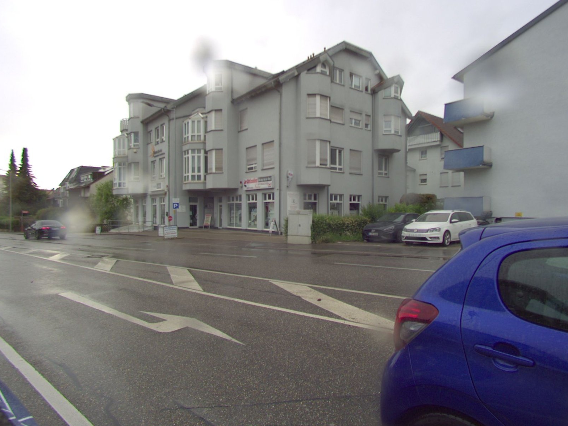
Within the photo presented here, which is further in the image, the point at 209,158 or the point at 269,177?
the point at 209,158

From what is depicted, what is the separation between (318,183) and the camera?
72.8 ft

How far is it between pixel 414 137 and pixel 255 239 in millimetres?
27241

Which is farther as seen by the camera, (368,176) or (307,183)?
(368,176)

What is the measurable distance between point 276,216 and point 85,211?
3600cm

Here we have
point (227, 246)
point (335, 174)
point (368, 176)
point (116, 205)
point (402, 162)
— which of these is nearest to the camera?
point (227, 246)

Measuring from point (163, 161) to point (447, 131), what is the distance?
29576 mm

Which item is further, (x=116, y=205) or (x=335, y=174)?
(x=116, y=205)

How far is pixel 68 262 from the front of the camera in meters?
11.9

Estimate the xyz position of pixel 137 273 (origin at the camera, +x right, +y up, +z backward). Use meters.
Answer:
(-3.82, -1.54, -9.15)

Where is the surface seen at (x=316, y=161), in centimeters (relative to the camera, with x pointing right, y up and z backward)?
(203, 315, -2230)

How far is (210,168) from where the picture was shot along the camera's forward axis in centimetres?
2605

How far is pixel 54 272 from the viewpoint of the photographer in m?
9.70

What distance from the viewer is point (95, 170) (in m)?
72.7

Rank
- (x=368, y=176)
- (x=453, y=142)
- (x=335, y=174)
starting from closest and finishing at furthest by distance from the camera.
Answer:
(x=335, y=174)
(x=368, y=176)
(x=453, y=142)

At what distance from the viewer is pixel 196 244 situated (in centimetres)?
1896

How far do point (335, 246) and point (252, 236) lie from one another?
8.63 meters

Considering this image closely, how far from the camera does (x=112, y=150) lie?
114 ft

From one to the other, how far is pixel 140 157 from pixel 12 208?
218ft

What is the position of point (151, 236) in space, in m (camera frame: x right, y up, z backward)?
(-9.55, -1.65, -25.23)

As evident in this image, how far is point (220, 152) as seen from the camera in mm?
25593

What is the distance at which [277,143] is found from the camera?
73.2 ft

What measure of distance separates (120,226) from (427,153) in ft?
110
